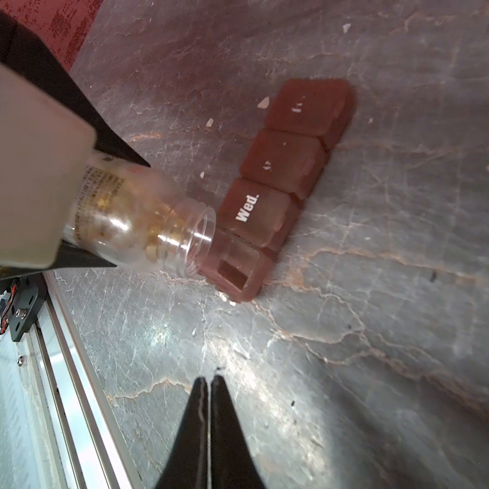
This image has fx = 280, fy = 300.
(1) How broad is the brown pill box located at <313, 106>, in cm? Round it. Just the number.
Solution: 4
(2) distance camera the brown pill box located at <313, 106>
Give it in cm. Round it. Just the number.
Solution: 14
